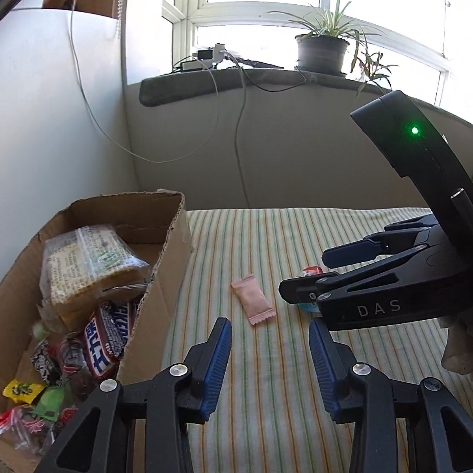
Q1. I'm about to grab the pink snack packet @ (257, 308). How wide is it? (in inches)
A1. 0.8 inches

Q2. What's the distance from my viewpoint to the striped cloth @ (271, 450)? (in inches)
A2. 4.5 inches

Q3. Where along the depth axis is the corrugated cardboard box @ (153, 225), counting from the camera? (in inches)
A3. 9.2 inches

